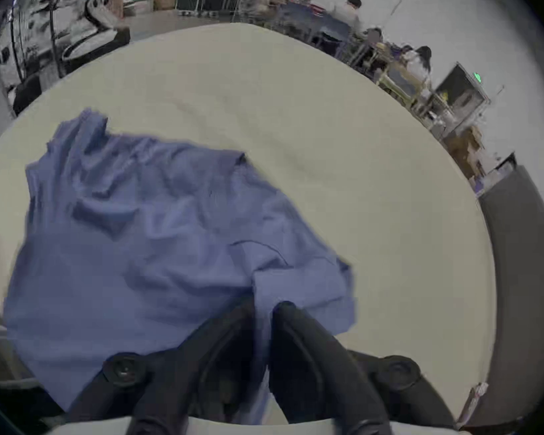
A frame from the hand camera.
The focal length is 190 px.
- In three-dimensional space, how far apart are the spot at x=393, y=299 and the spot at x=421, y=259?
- Close to 12.5cm.
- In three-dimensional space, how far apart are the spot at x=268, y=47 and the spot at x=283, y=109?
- Close to 48.8cm.
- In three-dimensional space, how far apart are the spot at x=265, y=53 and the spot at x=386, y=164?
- Close to 52.8cm.
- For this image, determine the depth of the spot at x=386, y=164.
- That's 37.3cm.
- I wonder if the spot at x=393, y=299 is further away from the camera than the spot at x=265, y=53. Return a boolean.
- false
